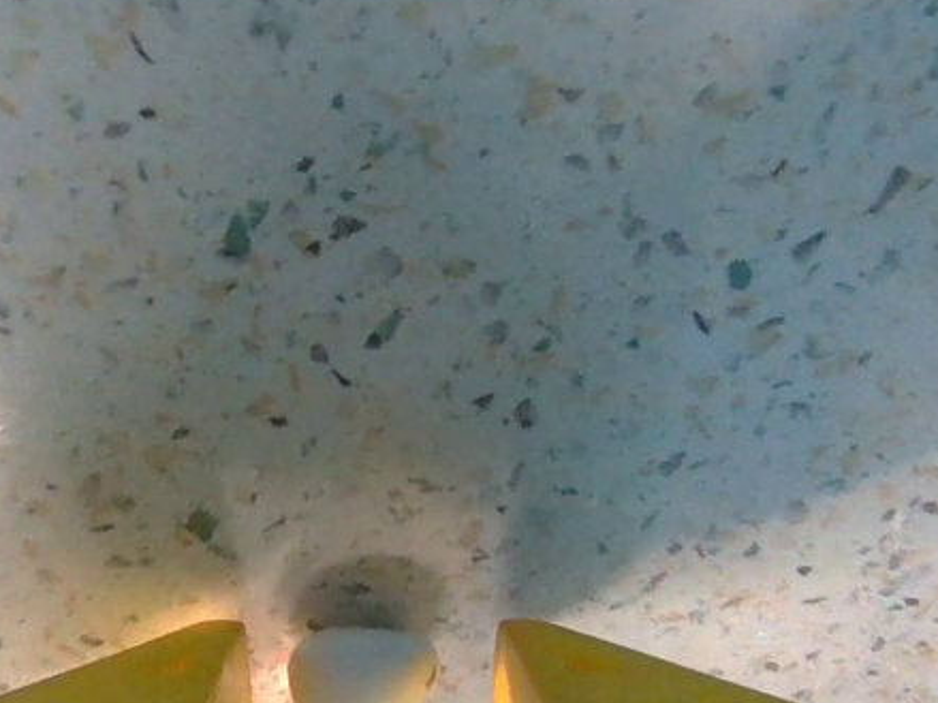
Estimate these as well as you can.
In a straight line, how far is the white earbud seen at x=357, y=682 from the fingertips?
About 9 mm.
